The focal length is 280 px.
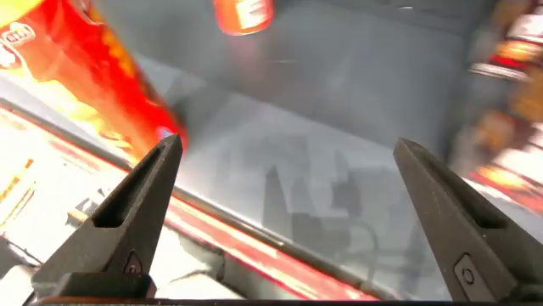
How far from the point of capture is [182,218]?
0.267m

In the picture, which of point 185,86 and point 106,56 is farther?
point 185,86

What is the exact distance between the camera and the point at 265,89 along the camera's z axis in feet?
1.047

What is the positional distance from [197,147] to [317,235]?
153 mm

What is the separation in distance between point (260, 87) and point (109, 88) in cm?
16.2

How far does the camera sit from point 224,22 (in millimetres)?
354

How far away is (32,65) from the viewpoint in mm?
165

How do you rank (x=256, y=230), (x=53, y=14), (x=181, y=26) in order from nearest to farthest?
(x=53, y=14) < (x=256, y=230) < (x=181, y=26)

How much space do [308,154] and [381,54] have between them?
0.510 feet

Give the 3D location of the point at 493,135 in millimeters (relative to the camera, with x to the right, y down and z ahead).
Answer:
(169, -13, 210)

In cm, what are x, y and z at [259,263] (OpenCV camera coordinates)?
(-1.1, 9.6, 24.0)

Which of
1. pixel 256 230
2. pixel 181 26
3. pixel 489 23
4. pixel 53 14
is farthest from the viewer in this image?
pixel 181 26

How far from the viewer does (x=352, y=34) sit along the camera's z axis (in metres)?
0.342

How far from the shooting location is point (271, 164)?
278 mm

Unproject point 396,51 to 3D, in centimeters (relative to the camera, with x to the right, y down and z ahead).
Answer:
(14.7, -11.9, 32.4)

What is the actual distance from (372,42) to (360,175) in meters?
0.174

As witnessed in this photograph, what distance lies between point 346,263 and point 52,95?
0.252 meters

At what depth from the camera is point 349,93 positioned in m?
0.304

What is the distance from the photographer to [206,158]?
0.289 metres

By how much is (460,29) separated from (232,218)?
1.090 feet

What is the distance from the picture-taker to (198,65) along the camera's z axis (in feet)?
1.158

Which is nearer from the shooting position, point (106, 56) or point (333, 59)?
point (106, 56)

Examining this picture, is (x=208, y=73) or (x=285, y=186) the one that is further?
(x=208, y=73)
